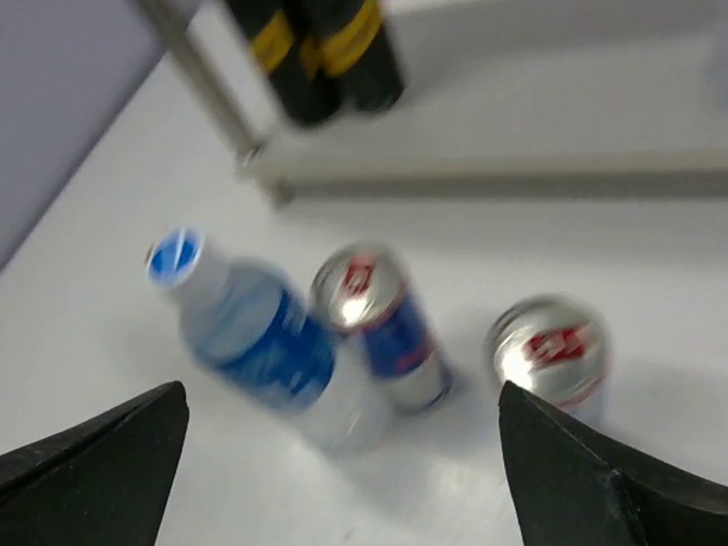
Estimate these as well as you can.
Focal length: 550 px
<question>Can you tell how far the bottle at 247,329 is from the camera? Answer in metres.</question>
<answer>approximately 0.26 m</answer>
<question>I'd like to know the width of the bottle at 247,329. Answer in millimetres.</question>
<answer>approximately 55 mm</answer>
